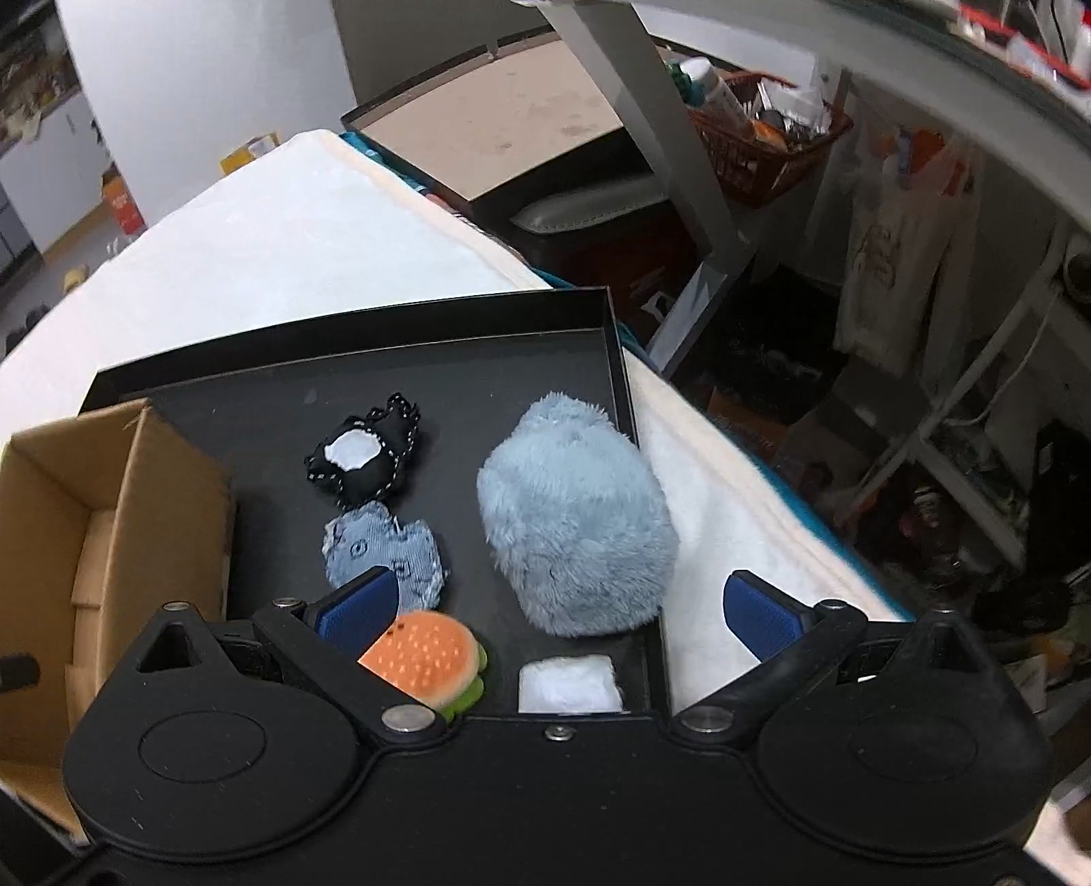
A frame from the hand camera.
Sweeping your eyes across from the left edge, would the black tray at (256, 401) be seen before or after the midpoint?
Before
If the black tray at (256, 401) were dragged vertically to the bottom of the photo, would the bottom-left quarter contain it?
Yes
